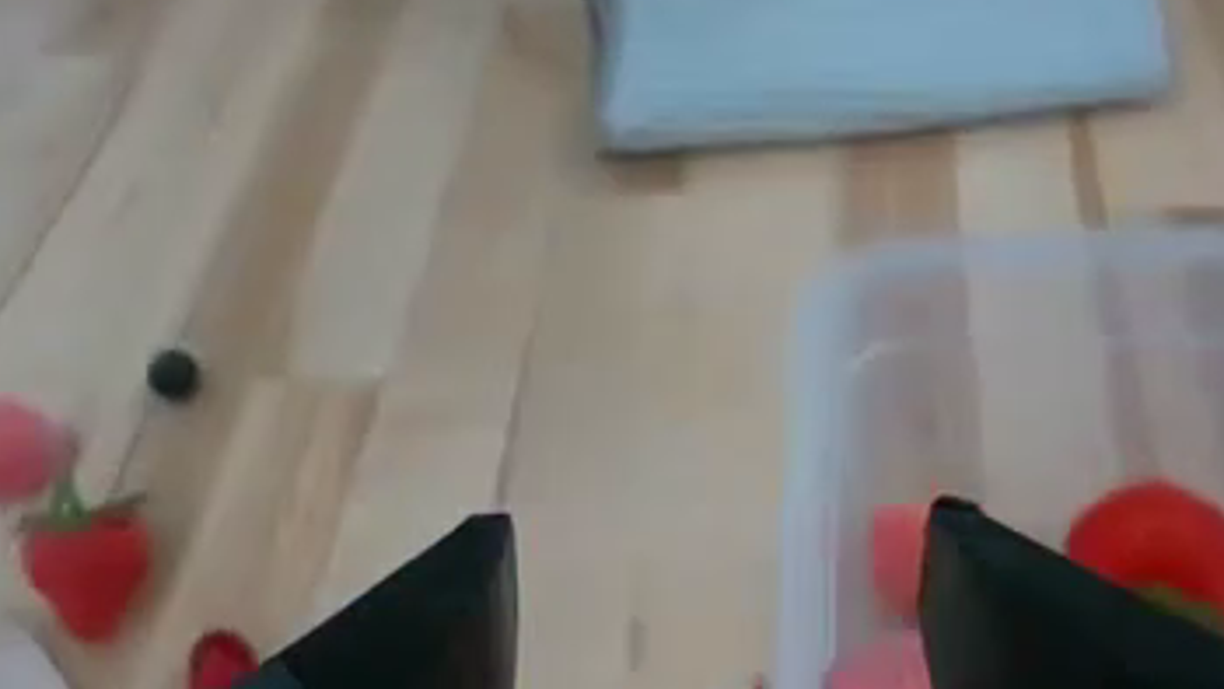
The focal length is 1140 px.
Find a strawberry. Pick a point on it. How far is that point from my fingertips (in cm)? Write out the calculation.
Where the fingertips would meet: pixel (711, 558), depth ≈ 11.0 cm
Strawberry: pixel (89, 561), depth ≈ 30.1 cm
Forward = object depth - fingertip depth = 30.1 - 11.0 = 19.1 cm
Right of the fingertips ≈ -14.8 cm
Down from the fingertips ≈ 3.5 cm
Straight-line distance = sqrt(forward^2 + right^2 + down^2) = sqrt(19.1^2 + (-14.8)^2 + 3.5^2) = 24.4 cm
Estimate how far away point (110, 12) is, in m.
0.531
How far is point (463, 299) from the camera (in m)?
0.372
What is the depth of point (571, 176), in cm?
40.1
